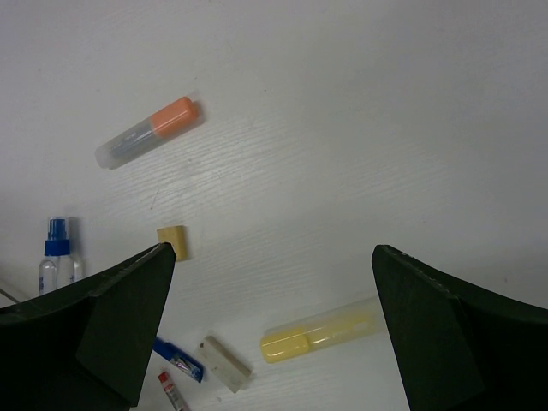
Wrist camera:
Put a dot at the midpoint of the yellow highlighter located at (356, 320) and the blue-capped bottle located at (56, 271): is the yellow highlighter located at (356, 320) to the dot's left or right? Answer: right
Would the blue-capped bottle located at (56, 271) be in the half of this photo touching the neighbouring image if the neighbour went on the left? Answer: yes
Sweeping your eyes across this photo in one direction, from which side, right or left, should you start so that the orange-capped highlighter located at (166, 123) is seen before the yellow highlighter located at (356, 320)? Answer: left
